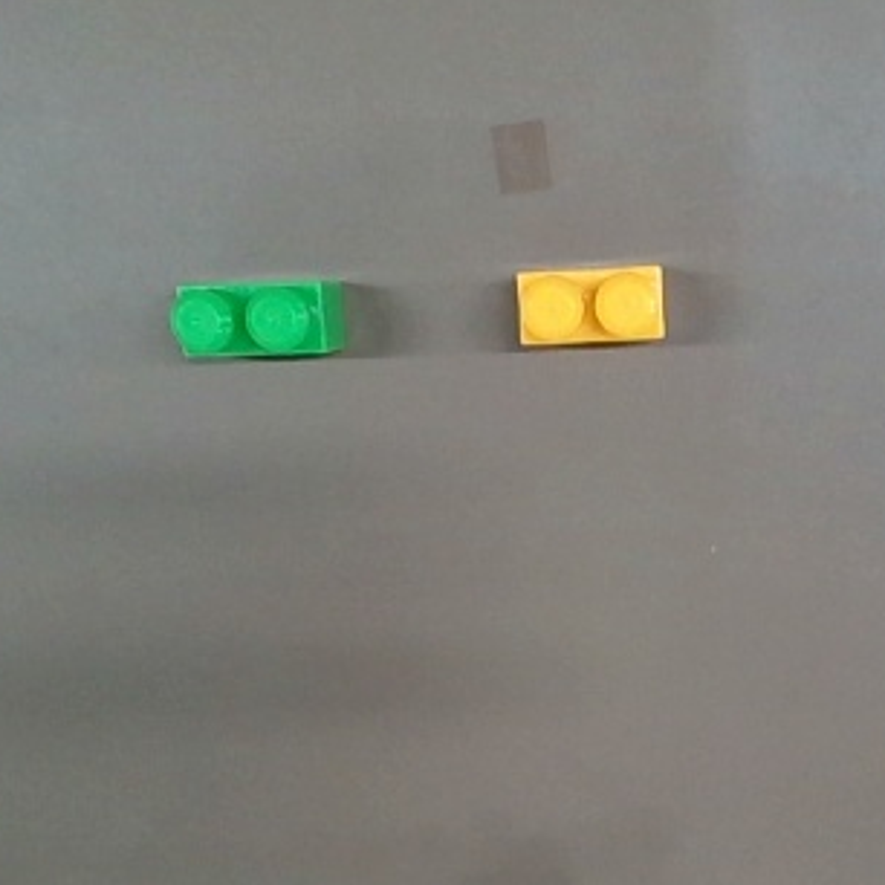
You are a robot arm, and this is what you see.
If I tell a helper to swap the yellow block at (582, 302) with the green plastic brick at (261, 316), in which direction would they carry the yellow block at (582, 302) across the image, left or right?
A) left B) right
A) left
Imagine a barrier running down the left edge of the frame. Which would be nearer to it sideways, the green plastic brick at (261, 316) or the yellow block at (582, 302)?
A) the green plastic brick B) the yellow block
A) the green plastic brick
